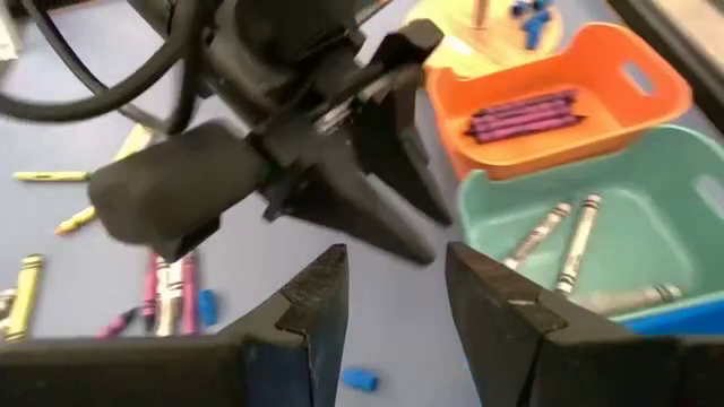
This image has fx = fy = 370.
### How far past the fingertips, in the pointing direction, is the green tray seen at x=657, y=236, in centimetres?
12.8cm.

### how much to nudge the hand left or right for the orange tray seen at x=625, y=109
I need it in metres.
Right by 0.194m.

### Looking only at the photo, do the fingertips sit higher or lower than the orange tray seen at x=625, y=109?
Lower.

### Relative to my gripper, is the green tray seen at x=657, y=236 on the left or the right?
Right.

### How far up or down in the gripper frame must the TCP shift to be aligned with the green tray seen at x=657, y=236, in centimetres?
Down by 5.4cm.

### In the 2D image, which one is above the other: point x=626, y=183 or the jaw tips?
Point x=626, y=183.

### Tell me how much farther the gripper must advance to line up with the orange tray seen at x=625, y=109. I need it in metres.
0.194m.

